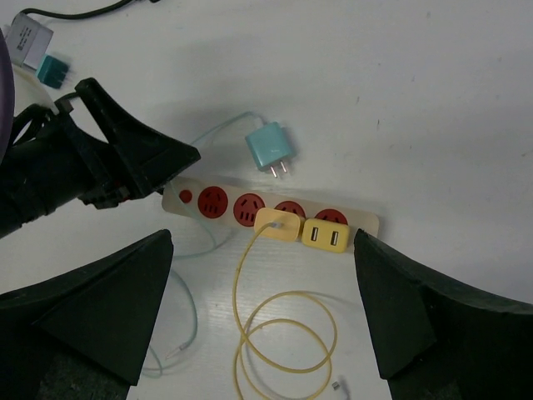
Which should a helper touch first if told to work through the objects from left to right in this photo, the yellow plug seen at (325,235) or the cream power strip?
the cream power strip

Which way should the wrist shift in the image, right or left, to go from hovering above the cream power strip to hovering above the yellow plug?
right

